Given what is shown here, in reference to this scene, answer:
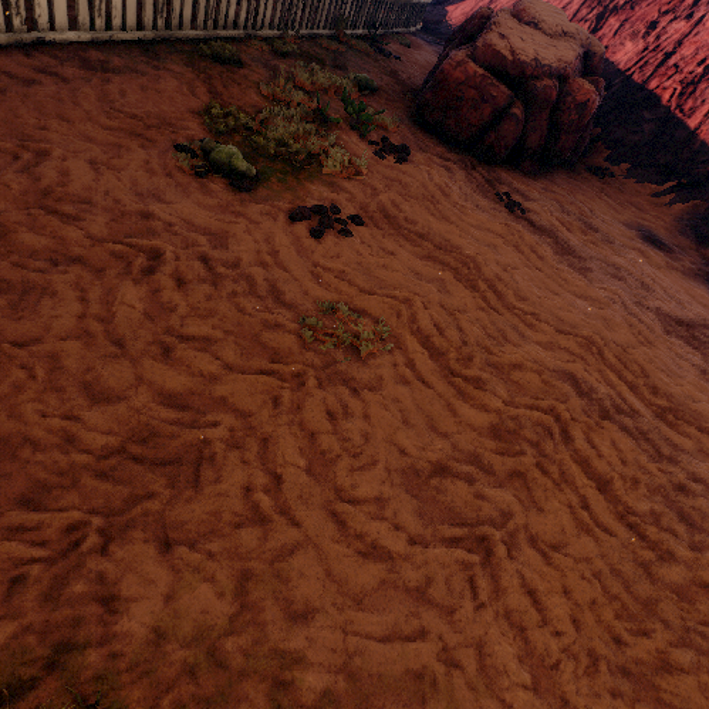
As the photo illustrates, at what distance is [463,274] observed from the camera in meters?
4.47

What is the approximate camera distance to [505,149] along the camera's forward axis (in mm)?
7099

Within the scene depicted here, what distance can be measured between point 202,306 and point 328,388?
99 centimetres

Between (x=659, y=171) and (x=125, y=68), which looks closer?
(x=125, y=68)

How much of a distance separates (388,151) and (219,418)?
16.0 feet

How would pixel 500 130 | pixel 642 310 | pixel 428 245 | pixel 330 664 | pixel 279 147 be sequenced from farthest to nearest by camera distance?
pixel 500 130, pixel 642 310, pixel 279 147, pixel 428 245, pixel 330 664

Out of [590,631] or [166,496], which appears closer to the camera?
[166,496]

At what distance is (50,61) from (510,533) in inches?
241

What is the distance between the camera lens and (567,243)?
6052 millimetres

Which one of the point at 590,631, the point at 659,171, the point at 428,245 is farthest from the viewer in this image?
the point at 659,171

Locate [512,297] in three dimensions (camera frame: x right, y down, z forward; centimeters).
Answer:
(154, -56, 447)

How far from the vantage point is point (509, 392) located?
346 cm

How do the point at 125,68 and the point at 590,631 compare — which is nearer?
the point at 590,631

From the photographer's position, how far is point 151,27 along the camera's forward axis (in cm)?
588

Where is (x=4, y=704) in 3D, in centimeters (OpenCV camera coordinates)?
(-112, 112, 146)

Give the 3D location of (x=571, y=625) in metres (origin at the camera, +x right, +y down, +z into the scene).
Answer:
(1.08, 1.35, 2.34)

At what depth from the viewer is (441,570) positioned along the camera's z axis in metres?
2.28

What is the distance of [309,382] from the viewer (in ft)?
9.17

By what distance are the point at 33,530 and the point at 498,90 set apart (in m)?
7.52

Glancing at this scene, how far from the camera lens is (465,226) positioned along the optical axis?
17.3 feet

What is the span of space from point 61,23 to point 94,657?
622cm

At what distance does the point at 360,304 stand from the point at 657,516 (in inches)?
97.9

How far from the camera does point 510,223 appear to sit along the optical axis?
5.80 meters
